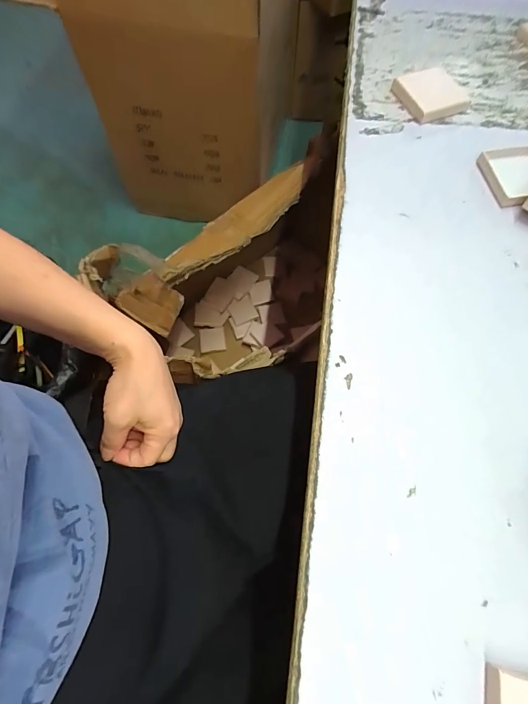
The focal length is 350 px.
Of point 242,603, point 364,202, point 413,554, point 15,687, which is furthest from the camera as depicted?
point 364,202

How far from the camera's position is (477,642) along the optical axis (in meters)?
0.247

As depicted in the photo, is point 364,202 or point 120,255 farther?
point 120,255

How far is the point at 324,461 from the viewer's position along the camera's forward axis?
0.320m

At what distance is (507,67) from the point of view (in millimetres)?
514

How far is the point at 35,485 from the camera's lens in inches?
8.33

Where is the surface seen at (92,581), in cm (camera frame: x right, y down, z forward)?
(-11.2, 15.1, 22.8)

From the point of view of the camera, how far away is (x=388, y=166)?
1.384ft

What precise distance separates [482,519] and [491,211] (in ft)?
1.107

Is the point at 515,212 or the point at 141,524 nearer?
the point at 141,524

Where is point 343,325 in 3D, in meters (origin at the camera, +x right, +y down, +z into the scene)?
(0.078, -0.025, 0.344)

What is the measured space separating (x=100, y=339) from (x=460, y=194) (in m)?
0.422

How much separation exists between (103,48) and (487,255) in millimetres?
1305

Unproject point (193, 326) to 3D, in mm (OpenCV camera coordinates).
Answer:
(-221, -77, 1136)

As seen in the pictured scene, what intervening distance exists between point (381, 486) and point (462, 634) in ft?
0.392

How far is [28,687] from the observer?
0.605ft

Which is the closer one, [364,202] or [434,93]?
[364,202]

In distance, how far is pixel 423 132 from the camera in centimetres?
45.6

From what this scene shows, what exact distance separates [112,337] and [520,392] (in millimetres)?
372

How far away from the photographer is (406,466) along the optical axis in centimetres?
30.9

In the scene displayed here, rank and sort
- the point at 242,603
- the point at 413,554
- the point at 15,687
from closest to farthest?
the point at 15,687
the point at 413,554
the point at 242,603

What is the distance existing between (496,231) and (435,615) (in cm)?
39.0

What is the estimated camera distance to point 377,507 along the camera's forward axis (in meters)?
0.307
